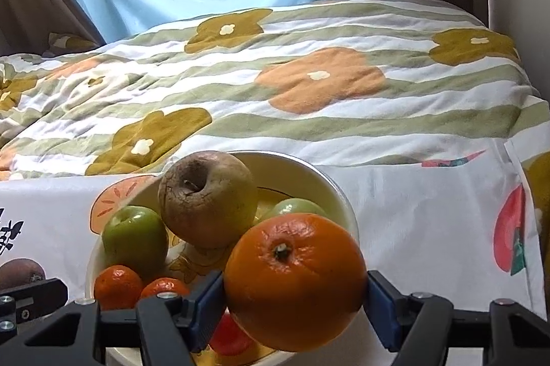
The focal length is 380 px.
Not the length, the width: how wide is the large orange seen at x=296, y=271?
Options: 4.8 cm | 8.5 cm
4.8 cm
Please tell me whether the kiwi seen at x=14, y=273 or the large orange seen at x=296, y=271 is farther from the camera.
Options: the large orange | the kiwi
the kiwi
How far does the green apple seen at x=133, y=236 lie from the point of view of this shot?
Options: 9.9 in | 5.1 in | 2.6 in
9.9 in
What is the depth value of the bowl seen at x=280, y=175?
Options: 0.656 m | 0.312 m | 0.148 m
0.312 m
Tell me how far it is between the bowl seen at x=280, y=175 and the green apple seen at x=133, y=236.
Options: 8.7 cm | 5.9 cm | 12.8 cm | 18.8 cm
12.8 cm
